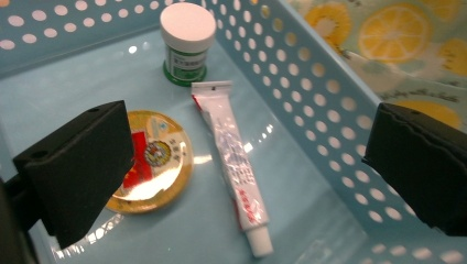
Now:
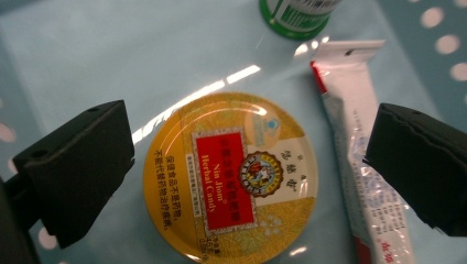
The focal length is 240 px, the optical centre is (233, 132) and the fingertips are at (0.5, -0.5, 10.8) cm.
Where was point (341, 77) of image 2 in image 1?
[210, 101]
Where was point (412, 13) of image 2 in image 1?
[249, 68]
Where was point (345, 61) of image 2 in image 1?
[213, 93]
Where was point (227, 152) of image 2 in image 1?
[135, 143]
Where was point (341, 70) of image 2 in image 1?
[211, 98]
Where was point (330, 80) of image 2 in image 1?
[203, 103]
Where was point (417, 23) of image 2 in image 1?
[253, 72]
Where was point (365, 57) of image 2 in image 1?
[226, 91]
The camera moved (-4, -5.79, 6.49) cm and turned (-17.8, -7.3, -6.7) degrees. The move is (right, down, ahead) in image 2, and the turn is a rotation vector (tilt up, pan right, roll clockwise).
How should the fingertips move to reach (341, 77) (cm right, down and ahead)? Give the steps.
Match in image 1: (210, 101)
Lens distortion: small
Without the rotation = (210, 101) rotated by (17.8, 7.3, 6.7) degrees = (249, 19)
Parallax in x = 249 - 341 = -92 px
Pixels from centre = 249 - 233 = 16 px
Depth = (focal length · move right - pixels from centre · move ahead) / parallax = (240 · (-4) - 16 · 6.49) / (-92) = (-960 - 103.84) / (-92) = -1063.84 / (-92) = 11.6 cm
Right of the camera = (x - centre x) · depth / focal length = (341 - 233) · 11.6 / 240 = 5.2 cm
Down from the camera = (y - centre y) · depth / focal length = (77 - 132) · 11.6 / 240 = -2.7 cm
Offset = (right, down, depth) - fingertips = (5.2, -2.7, 11.6) - (0.5, -0.5, 10.8) = (4.7, -2.2, 0.8) cm
Between the fingers? no
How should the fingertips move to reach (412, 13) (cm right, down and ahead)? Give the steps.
Match in image 1: (249, 68)
Lens distortion: small
Without the rotation = (249, 68) rotated by (17.8, 7.3, 6.7) degrees = (299, -20)
Parallax in x = 299 - 412 = -113 px
Pixels from centre = 299 - 233 = 66 px
Depth = (focal length · move right - pixels from centre · move ahead) / parallax = (240 · (-4) - 66 · 6.49) / (-113) = (-960 - 428.34) / (-113) = -1388.34 / (-113) = 12.3 cm
Right of the camera ≈ 9.3 cm
Down from the camera ≈ -6.2 cm
Offset = (right, down, depth) - fingertips = (9.3, -6.2, 12.3) - (0.5, -0.5, 10.8) = (8.8, -5.7, 1.5) cm
Between the fingers? no
